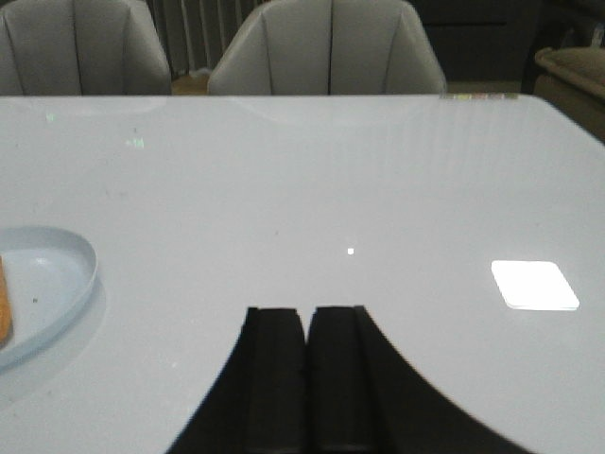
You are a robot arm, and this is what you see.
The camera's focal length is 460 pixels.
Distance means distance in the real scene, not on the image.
Between the spot at pixel column 359, row 49 and the spot at pixel column 303, row 75, how far is it?

Roughly 13.0 centimeters.

Check which of the spot at pixel column 174, row 280 and the spot at pixel column 303, row 75 is farther from the camera.

The spot at pixel column 303, row 75 is further.

What distance separates the spot at pixel column 487, row 297 from the camera?

Estimated at 37.5 centimeters.

The spot at pixel column 143, row 195 vs the spot at pixel column 359, row 49: is the first one nearer the camera?

Yes

So how far away from us is the spot at pixel column 33, row 73 in this picture?

About 113.3 centimeters from the camera.

Report the depth value at the spot at pixel column 382, row 114.

Close to 76.2 centimeters.

